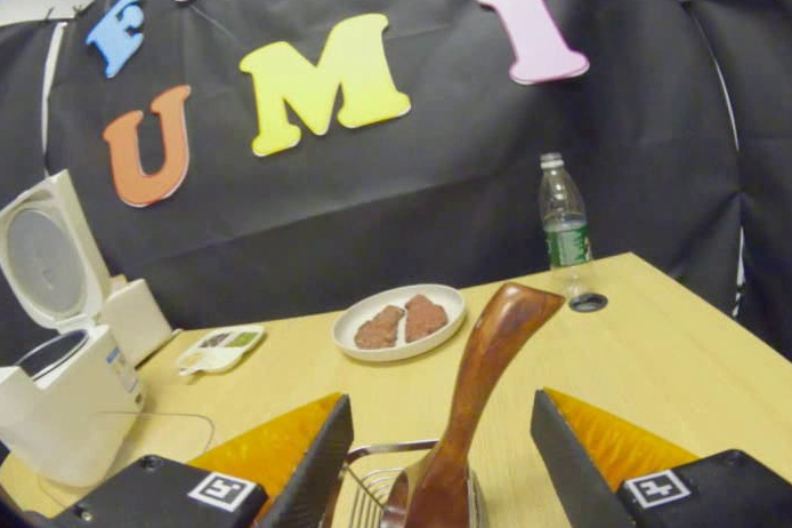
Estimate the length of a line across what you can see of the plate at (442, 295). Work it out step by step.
True size ≈ 20.8 cm
Edge pixels: (333, 340), (464, 307)
Size in pixels = √((464 − 333)² + (340 − 307)²) = 135 px
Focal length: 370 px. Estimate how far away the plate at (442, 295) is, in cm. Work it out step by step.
Distance from the camera = focal length × true size ÷ size in pixels = 370 × 20.8 ÷ 135 = 57.0 cm
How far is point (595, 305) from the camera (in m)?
0.469
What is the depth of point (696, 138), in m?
0.639
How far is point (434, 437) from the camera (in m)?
0.304
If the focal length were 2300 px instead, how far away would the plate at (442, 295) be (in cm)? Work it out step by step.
Distance from the camera = focal length × true size ÷ size in pixels = 2300 × 20.8 ÷ 135 = 354.4 cm
